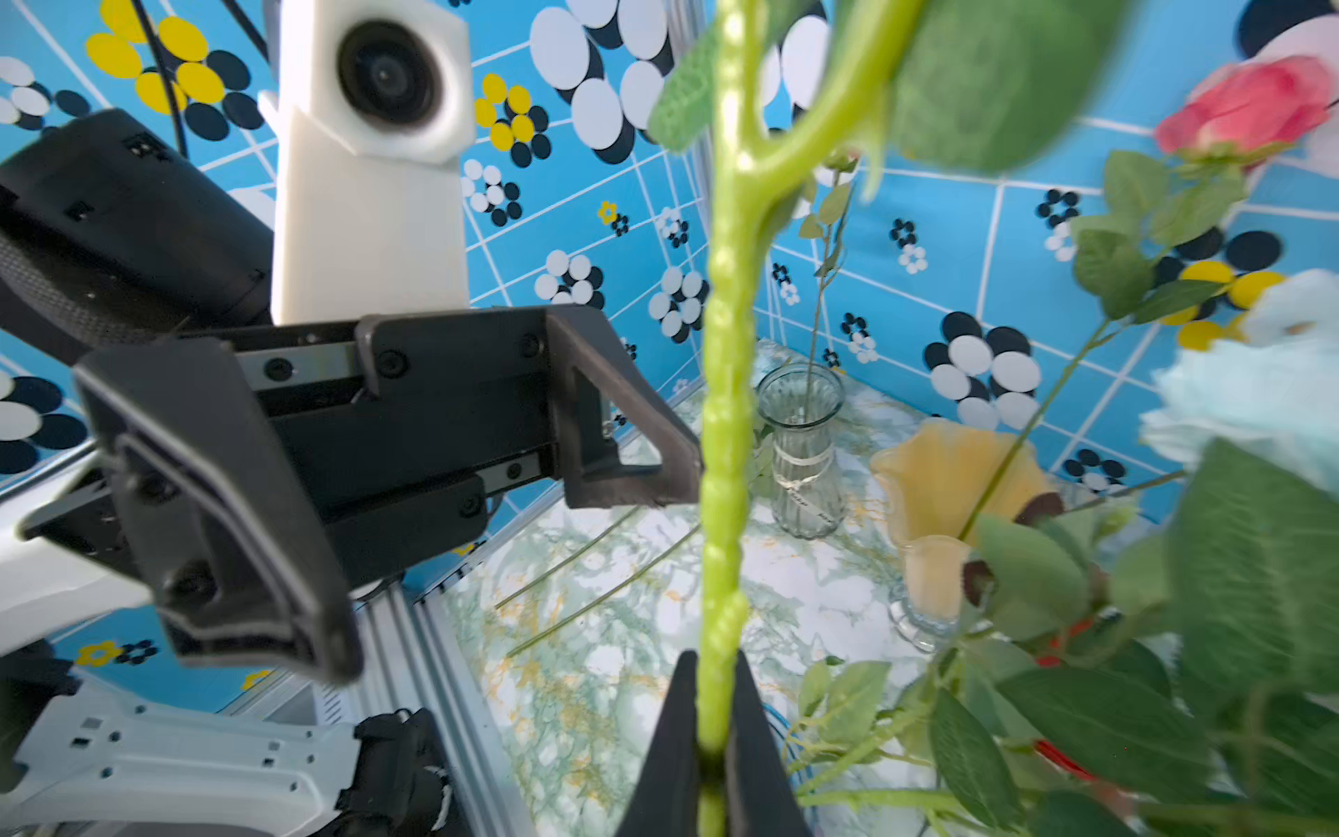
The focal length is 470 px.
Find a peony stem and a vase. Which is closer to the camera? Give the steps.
Peony stem: pixel (1011, 455), depth ≈ 40.1 cm
Vase: pixel (802, 396), depth ≈ 54.6 cm
Compare the depths: 40.1 < 54.6
Closer to the camera: peony stem
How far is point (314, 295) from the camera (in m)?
0.12
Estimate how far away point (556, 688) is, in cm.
55.5
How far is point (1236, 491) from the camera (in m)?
0.10
